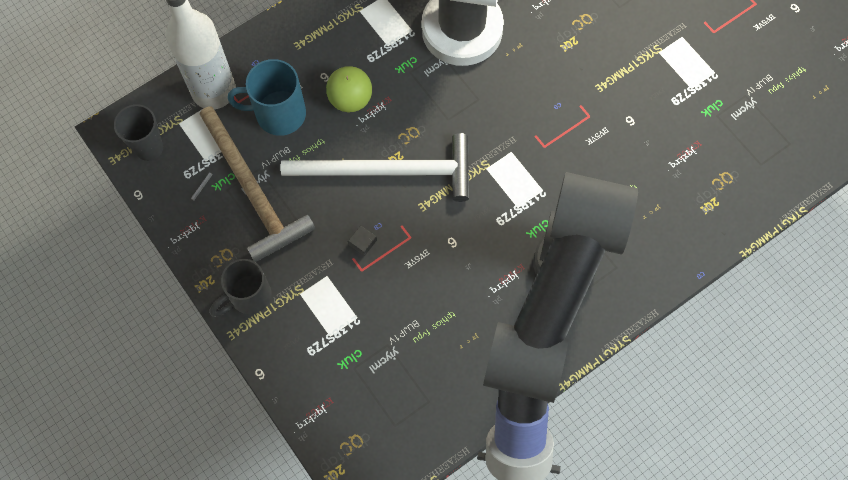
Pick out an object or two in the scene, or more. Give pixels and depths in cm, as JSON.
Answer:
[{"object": "mug", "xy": [243, 288], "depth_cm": 174.6}]

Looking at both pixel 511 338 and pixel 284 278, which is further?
pixel 284 278

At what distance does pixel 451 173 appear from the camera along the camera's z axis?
5.890 ft

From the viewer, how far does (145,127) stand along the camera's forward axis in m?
1.813

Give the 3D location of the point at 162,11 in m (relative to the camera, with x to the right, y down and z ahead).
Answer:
(-0.637, -0.556, 2.691)

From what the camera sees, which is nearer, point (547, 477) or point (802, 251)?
point (547, 477)

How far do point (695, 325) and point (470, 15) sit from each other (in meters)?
0.983

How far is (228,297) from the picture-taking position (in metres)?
1.676

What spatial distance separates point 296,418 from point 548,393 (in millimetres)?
561

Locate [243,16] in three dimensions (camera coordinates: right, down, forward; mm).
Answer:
(-438, -543, 2684)

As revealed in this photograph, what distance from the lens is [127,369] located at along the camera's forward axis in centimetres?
239.1

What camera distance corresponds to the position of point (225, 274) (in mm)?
1683

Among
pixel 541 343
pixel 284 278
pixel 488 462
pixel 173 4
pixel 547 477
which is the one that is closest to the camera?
pixel 541 343

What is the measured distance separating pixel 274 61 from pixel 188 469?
0.978 metres

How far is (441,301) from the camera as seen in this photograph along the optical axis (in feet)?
5.706

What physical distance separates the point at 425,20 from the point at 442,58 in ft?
0.231

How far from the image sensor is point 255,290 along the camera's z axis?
1744mm

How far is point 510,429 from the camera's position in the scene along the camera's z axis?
4.258 ft
